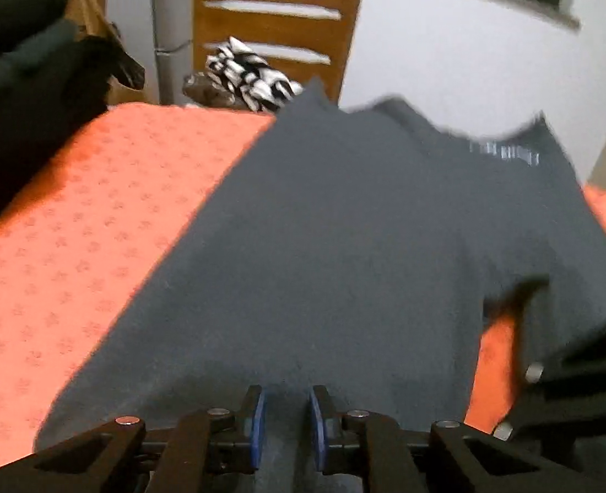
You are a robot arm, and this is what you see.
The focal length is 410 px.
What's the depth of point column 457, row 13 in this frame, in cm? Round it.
135 cm
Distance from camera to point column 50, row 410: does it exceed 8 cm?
yes
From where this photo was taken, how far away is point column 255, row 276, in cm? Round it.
20 cm
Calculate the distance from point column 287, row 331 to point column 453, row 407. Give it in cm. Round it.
8 cm
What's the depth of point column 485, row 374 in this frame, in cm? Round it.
19 cm
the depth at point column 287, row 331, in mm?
179 mm
